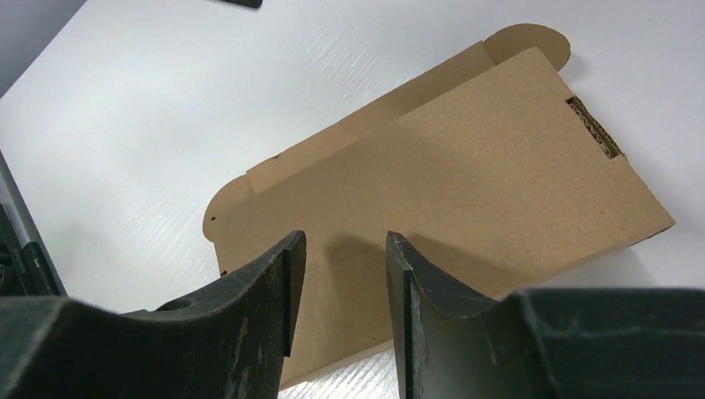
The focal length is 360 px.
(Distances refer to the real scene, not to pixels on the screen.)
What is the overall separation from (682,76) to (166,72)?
1.248 ft

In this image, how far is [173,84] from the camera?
324 millimetres

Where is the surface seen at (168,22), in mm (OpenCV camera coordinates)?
(-192, -177, 359)

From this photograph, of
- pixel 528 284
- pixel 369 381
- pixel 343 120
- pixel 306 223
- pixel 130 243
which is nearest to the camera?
pixel 528 284

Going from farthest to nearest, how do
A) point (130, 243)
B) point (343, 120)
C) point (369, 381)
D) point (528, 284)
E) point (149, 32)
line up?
point (149, 32), point (130, 243), point (343, 120), point (369, 381), point (528, 284)

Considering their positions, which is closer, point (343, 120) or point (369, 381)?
point (369, 381)

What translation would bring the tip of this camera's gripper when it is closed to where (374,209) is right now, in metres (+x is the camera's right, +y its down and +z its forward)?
(0.013, -0.014, 0.010)

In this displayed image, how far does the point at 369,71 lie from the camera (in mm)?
254

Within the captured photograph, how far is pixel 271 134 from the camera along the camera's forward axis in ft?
0.874

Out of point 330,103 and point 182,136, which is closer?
point 330,103

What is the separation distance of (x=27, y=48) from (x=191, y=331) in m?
0.612

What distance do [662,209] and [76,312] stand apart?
0.166 m

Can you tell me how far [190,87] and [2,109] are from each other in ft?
0.962

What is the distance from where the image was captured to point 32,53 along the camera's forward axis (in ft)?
1.516

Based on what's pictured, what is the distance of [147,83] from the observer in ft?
1.108

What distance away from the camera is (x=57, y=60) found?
0.410 metres

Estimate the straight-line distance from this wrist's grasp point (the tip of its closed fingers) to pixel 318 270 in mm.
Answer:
21

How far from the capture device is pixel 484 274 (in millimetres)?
143

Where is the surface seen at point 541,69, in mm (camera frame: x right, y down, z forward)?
(77, -54, 152)

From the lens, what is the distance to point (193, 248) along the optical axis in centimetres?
25.8

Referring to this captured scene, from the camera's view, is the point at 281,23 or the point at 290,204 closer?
the point at 290,204

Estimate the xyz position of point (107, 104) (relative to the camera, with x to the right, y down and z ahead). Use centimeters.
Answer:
(-24.6, -9.2, 35.0)

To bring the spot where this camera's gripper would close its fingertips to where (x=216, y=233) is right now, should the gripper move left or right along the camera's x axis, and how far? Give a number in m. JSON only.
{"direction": "left", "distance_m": 0.066}

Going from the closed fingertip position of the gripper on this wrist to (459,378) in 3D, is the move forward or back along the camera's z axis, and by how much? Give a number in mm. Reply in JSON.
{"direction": "back", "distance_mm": 95}

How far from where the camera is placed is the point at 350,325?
0.151 meters

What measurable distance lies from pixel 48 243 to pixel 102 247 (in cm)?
7.0

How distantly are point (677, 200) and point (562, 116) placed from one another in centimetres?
8.0
